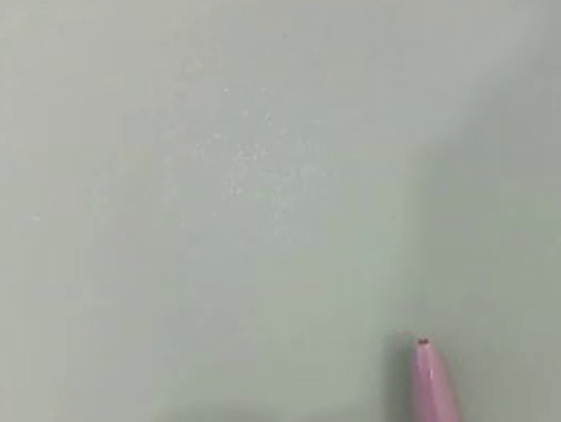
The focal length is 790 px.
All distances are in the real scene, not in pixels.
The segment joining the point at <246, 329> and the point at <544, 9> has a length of 7.8 cm.
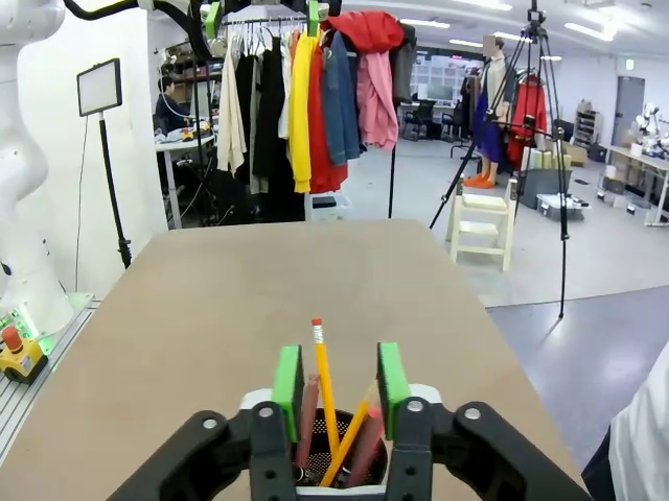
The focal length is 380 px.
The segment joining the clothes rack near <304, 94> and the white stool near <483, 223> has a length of 181.3 cm.
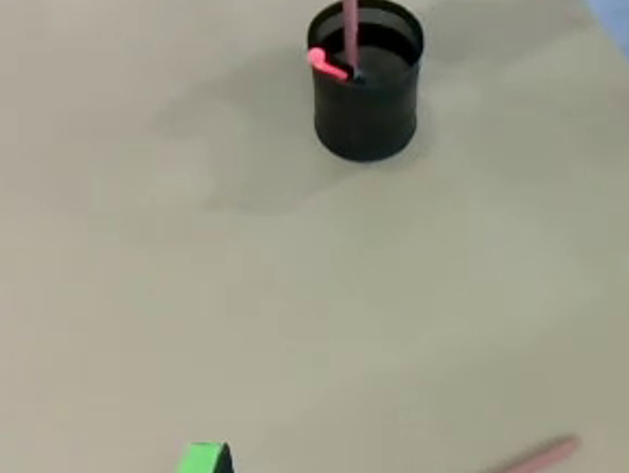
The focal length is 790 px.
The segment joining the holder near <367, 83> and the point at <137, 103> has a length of 21.9 cm.
